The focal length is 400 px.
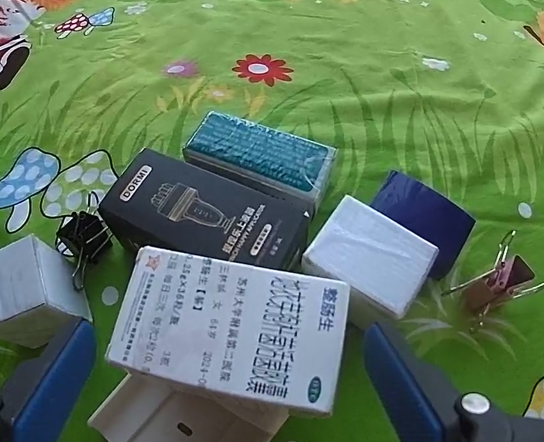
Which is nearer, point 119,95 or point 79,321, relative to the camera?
point 79,321

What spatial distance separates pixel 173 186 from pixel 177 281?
5.9 cm

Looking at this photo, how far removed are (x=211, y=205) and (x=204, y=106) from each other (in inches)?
4.11

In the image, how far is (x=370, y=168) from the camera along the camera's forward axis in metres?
0.213

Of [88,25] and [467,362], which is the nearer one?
[467,362]

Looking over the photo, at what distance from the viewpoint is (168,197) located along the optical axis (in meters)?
0.161

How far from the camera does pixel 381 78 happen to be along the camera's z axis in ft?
0.811

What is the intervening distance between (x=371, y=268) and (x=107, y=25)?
0.300m

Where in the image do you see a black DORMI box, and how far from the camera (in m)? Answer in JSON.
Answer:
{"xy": [206, 212], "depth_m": 0.158}

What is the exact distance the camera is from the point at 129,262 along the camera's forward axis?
0.619 ft

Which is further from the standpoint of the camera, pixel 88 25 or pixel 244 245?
pixel 88 25

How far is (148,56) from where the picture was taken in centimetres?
26.6

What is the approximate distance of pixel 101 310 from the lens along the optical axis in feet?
0.580

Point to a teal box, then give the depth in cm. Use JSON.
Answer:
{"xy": [261, 153], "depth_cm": 18.4}

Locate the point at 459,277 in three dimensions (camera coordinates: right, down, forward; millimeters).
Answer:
(95, 28, 182)

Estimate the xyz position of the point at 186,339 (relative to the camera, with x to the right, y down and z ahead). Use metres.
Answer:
(-0.024, 0.034, 0.108)

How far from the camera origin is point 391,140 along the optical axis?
22.1cm

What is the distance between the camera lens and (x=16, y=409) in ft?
0.210

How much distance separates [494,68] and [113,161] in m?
0.284

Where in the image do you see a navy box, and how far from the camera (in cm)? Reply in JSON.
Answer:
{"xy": [424, 214], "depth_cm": 17.1}
